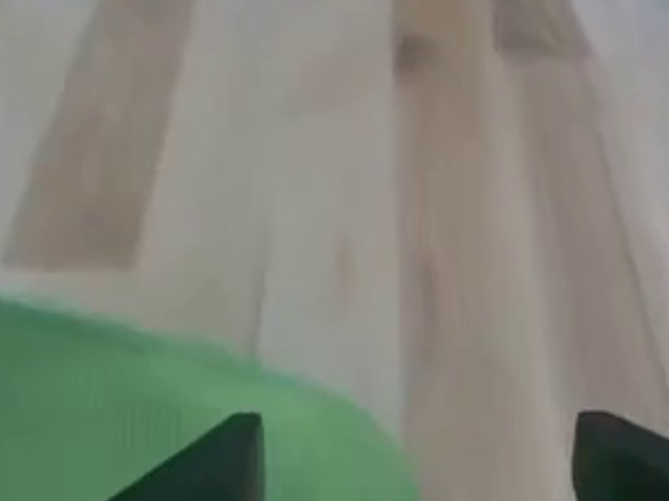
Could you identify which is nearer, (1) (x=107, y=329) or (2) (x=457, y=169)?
(1) (x=107, y=329)

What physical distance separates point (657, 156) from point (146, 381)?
7.83 inches

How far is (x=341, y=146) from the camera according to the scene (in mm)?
303

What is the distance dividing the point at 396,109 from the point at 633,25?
11.8 centimetres

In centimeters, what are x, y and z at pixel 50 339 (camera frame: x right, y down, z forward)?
(-8.5, 2.7, 23.9)

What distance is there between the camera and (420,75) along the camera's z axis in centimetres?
33.0

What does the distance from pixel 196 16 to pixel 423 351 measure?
0.651 feet

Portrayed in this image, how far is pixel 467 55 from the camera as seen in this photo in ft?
1.110

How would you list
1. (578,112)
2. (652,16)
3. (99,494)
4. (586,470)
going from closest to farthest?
(586,470) < (99,494) < (578,112) < (652,16)

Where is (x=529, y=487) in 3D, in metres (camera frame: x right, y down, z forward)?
(0.053, 0.064, 0.213)

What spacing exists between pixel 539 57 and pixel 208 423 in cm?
21.0

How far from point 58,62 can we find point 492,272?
203 mm

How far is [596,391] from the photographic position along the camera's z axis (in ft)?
0.761

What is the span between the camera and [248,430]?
0.318ft

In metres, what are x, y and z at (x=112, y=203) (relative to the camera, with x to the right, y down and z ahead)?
(-0.078, -0.016, 0.286)

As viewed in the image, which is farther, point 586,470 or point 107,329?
point 107,329

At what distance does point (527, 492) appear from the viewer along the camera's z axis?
0.694 feet

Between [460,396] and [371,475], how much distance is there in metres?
0.037

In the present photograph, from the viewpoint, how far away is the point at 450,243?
271mm

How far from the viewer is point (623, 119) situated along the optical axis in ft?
1.019

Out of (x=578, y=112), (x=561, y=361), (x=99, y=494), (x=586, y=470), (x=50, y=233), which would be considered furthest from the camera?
(x=578, y=112)

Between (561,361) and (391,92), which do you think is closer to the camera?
(561,361)

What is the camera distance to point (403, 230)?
0.275 metres
